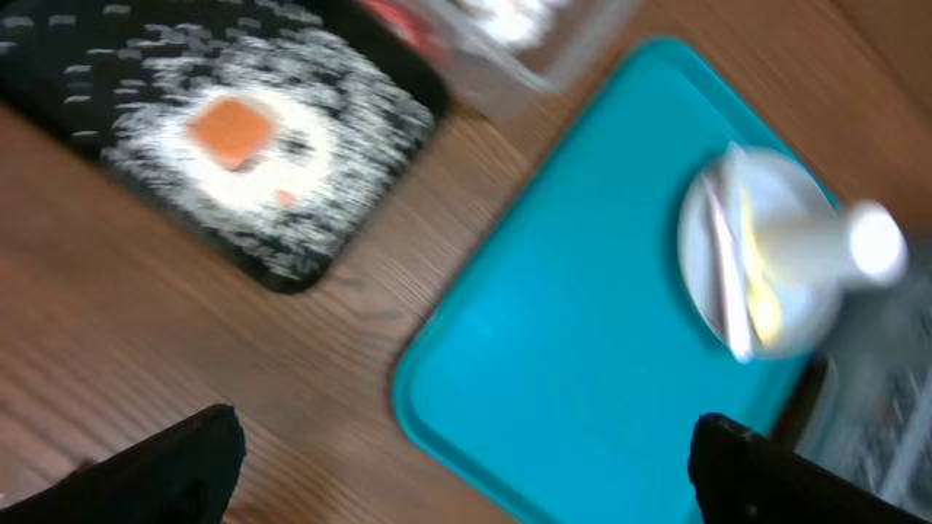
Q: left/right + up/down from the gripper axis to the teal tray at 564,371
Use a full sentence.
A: The alignment correction needed for the teal tray at 564,371 in the end effector's frame is 7.9 cm to the right and 17.7 cm down.
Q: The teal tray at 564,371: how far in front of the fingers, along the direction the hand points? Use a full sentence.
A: The axial distance from the jaws to the teal tray at 564,371 is 23.7 cm.
